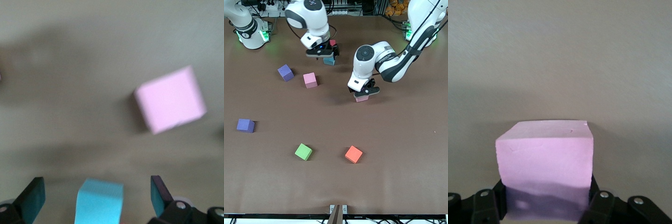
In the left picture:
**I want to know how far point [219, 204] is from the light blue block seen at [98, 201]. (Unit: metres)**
Estimated: 0.197 metres.

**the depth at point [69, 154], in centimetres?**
About 29.0 centimetres.

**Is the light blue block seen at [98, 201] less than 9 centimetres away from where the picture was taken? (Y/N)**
N

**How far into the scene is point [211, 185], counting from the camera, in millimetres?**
About 280 millimetres from the camera.

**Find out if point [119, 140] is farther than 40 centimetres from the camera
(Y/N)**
N

